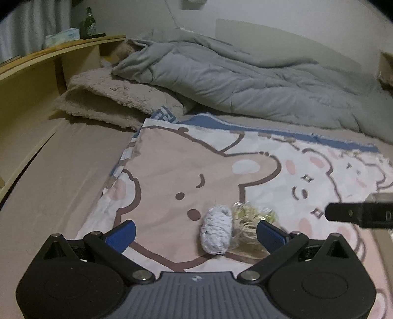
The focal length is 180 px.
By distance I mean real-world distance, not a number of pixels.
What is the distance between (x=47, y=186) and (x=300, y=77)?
114.2 cm

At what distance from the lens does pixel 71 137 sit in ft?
1.608

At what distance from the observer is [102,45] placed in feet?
2.703

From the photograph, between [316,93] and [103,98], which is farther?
[316,93]

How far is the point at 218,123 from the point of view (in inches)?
20.31

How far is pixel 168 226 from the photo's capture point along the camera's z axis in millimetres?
294

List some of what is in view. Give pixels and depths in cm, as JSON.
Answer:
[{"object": "white yarn ball", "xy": [216, 229], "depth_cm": 25.9}]

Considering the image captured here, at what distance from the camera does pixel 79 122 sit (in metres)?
0.552

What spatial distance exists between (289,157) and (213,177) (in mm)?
215

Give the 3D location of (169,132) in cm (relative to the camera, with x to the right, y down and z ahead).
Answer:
(-6.8, -11.6, 44.9)

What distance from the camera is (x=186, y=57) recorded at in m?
0.559

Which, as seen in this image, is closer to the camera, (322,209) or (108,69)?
(322,209)

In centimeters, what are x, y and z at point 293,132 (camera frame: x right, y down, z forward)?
(33.1, -15.8, 55.1)

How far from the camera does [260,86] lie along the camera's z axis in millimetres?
622

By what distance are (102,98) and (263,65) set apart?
0.790 m

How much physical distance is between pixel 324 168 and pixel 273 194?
21.1 cm

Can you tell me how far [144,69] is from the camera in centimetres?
48.5

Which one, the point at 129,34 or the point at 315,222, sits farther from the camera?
the point at 129,34
